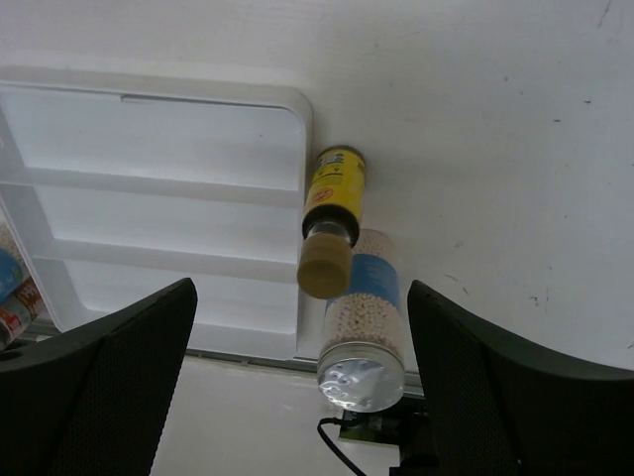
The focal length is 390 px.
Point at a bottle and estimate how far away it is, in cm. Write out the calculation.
Location: (331, 225)
Edge pixels: (304, 218), (360, 226)
Size in the image = √((360 - 304)² + (226 - 218)²) = 57 px
Physical size ≈ 3.4 cm
Distance = focal length × physical size / size in the image = 390 × 3.4 / 57 = 23.3 cm
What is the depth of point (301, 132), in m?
0.273
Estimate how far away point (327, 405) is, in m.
0.505
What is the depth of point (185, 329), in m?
0.139
